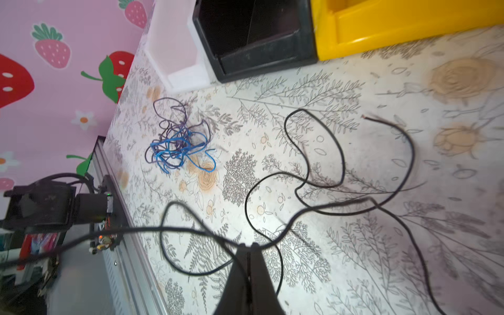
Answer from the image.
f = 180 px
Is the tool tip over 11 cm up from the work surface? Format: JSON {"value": false}
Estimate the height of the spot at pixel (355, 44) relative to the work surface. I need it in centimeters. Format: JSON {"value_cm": 3.3}
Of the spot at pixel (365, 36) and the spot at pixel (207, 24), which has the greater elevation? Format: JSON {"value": "spot at pixel (207, 24)"}
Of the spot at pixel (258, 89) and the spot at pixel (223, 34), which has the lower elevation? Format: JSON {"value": "spot at pixel (258, 89)"}
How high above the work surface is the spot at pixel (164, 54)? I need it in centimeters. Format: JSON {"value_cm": 5.6}
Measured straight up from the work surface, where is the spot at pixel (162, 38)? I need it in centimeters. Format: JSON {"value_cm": 6.3}
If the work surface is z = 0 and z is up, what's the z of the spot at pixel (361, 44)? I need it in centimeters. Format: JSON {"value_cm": 3.2}
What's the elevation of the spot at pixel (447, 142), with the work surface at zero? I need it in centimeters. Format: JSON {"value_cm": 0.0}
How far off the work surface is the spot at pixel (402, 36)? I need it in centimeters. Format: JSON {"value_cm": 3.0}
